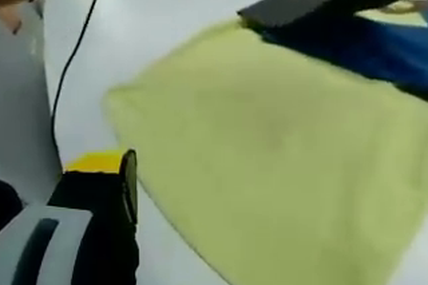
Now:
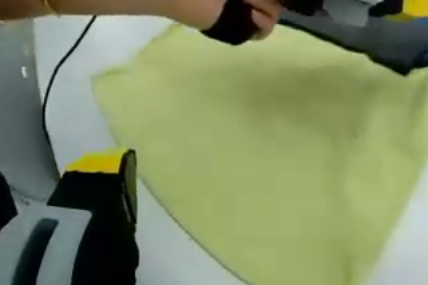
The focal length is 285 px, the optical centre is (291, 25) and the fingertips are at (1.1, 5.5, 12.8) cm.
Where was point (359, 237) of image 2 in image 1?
[366, 261]
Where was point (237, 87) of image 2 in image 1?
[247, 107]
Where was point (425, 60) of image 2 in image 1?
out of view
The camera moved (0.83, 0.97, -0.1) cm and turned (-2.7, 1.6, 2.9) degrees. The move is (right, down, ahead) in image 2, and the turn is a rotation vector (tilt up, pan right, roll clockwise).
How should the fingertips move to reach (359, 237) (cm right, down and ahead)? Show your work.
In image 1: (366, 261)
Lens distortion: too large to triangulate
Depth: about 14.0 cm
Right of the camera: about 4.3 cm
Down from the camera: about 13.5 cm
Offset = (right, down, depth) - fingertips = (4.3, 13.5, 14.0) - (1.1, 5.5, 12.8) = (3.2, 8.0, 1.2) cm
Between the fingers? no
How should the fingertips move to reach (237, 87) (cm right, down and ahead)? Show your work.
In image 1: (247, 107)
Lens distortion: small
With the camera's turn undone = (247, 107) rotated by (2.7, -1.6, -2.9) degrees = (243, 95)
Shift in y = 95 - 87 = 8 px, too small to triangulate
Depth: about 27.4 cm
Right of the camera: about -5.4 cm
Down from the camera: about 6.2 cm
Offset = (right, down, depth) - fingertips = (-5.4, 6.2, 27.4) - (1.1, 5.5, 12.8) = (-6.5, 0.7, 14.6) cm
Between the fingers? no
